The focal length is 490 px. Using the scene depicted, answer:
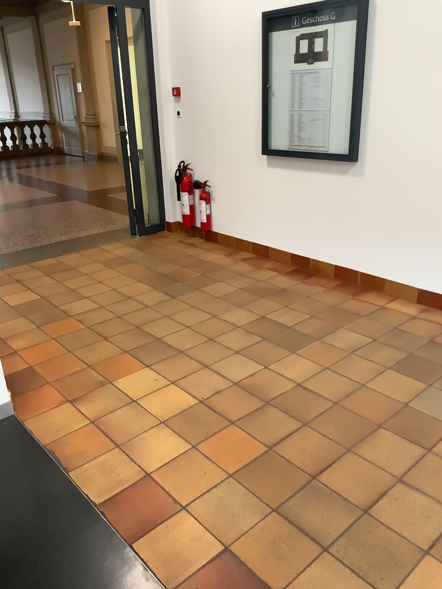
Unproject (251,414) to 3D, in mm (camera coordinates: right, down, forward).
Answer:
(156, 636, 2467)

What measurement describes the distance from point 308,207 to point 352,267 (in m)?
0.64

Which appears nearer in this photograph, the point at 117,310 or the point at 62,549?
the point at 62,549

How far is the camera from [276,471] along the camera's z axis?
208 centimetres

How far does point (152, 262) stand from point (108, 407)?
7.53ft

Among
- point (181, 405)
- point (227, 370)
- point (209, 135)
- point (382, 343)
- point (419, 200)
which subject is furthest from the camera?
point (209, 135)

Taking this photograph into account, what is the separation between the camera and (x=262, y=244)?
484 centimetres

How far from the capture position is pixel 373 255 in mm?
3904

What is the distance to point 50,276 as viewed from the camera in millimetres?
4375

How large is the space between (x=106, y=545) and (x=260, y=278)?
278cm

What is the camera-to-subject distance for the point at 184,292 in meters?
3.98

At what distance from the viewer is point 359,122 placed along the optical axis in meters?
3.65

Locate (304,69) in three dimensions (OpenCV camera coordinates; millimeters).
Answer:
(663, -1732, 3869)

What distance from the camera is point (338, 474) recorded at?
2062mm

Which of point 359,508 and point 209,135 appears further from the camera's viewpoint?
point 209,135

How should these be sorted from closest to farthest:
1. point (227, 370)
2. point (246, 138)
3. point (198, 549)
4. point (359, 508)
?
point (198, 549) < point (359, 508) < point (227, 370) < point (246, 138)

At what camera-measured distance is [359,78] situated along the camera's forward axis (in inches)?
140

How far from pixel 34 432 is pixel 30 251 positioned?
9.92 ft

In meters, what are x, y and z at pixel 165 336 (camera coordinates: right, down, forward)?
(-0.36, 0.32, 3.27)

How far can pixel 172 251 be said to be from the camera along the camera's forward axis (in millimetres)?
4969

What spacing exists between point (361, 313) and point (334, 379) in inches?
37.5

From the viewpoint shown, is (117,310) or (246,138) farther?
(246,138)

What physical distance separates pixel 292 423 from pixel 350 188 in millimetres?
2184
